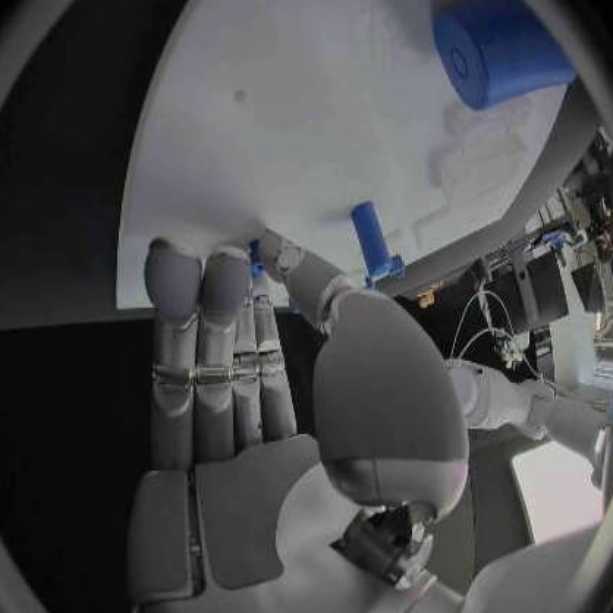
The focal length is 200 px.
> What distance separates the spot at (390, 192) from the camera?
Approximately 13.2 cm
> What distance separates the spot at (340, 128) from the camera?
Approximately 7.8 cm
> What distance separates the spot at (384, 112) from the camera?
Approximately 7.3 cm
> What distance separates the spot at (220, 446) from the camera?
Approximately 7.6 cm
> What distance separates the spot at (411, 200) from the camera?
Approximately 14.6 cm
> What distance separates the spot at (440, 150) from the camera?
Approximately 9.8 cm
